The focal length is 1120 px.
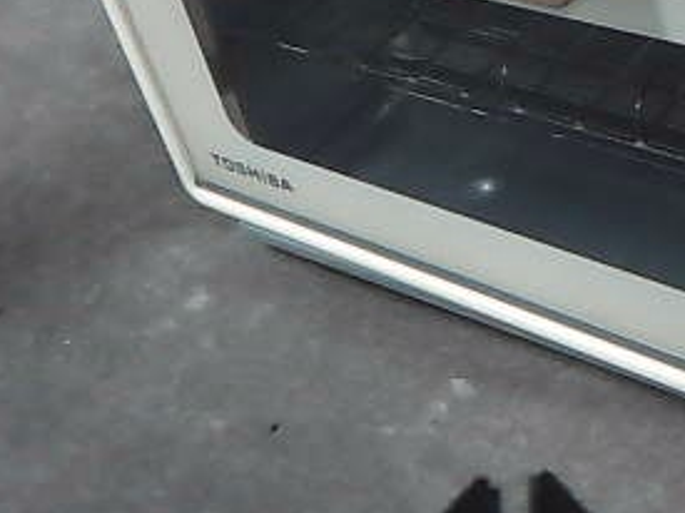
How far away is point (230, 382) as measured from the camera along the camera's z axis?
1.423 ft

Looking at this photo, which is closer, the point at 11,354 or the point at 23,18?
the point at 11,354

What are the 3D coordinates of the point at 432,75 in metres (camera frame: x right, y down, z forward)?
(0.036, -0.073, 0.449)

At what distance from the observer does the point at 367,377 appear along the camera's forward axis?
419 millimetres

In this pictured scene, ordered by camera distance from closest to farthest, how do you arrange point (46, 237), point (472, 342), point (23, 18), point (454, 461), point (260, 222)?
point (454, 461) → point (472, 342) → point (260, 222) → point (46, 237) → point (23, 18)

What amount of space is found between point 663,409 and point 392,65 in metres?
0.177

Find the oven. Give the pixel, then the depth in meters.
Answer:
(514,282), 0.372 meters

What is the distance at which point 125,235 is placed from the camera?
513mm

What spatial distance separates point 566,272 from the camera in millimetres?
352

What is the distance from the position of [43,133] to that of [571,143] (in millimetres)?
293

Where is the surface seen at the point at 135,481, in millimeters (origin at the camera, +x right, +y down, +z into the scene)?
(-71, 78, 408)

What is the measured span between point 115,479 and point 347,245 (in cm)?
11.5

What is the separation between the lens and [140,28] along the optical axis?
0.416 m

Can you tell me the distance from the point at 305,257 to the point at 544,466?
143mm

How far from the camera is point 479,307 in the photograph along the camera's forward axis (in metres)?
0.391

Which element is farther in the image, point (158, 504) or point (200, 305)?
point (200, 305)

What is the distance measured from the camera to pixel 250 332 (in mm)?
451

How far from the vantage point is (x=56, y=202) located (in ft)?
1.778
